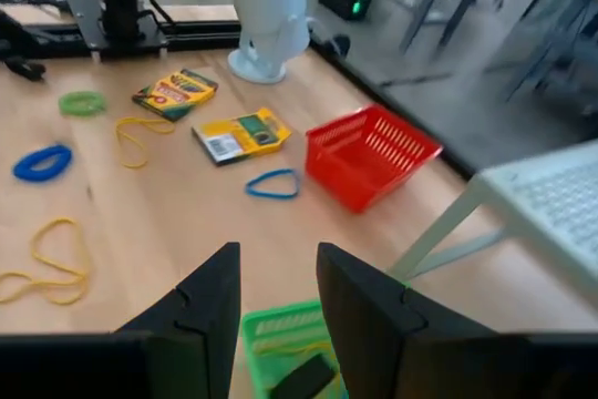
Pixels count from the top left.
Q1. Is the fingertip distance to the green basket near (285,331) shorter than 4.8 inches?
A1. No

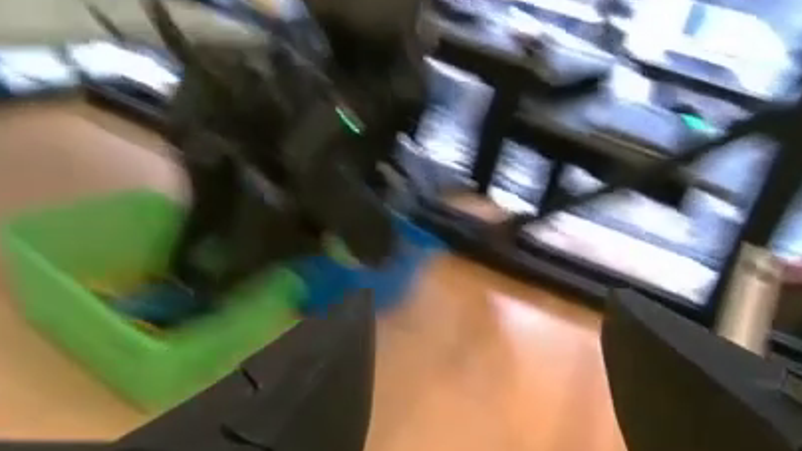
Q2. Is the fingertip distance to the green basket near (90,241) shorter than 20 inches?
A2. Yes

